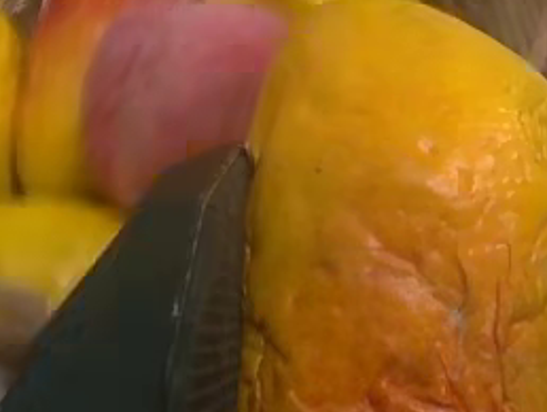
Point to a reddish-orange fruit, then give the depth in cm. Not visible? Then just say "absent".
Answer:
(x=102, y=9), 23.7 centimetres
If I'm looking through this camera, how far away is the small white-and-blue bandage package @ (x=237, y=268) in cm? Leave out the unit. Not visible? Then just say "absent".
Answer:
absent
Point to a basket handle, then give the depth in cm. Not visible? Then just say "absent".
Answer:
absent
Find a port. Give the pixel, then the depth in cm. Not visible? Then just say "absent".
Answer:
absent
